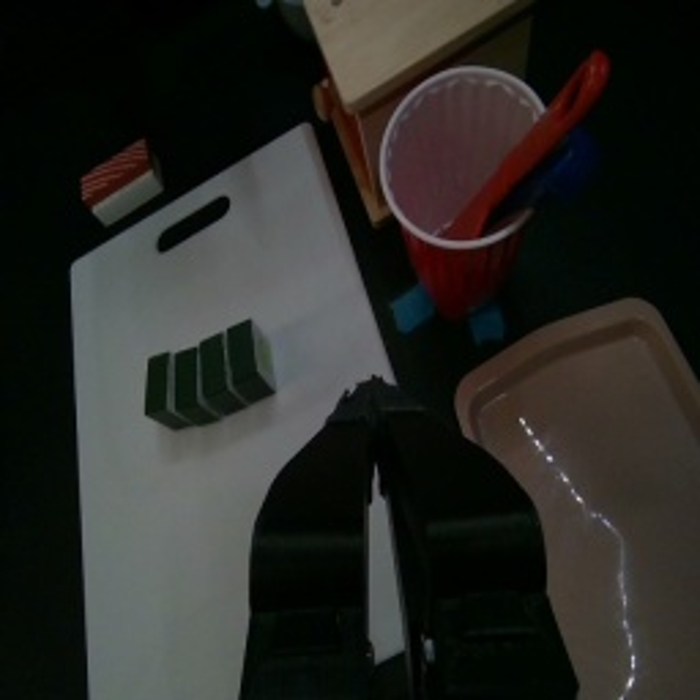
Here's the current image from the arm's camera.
Depth of the red cup at <471, 165> minus depth of the point at <477, 520> (centimeters)? Digits only. 24.4
Straight-line distance, the red cup at <471, 165> to the small red-and-white box at <121, 181> (centimeters)? Digits only. 35.0
Let me know the depth of the small red-and-white box at <121, 181>. I need it in centimeters. Digits only. 44.1
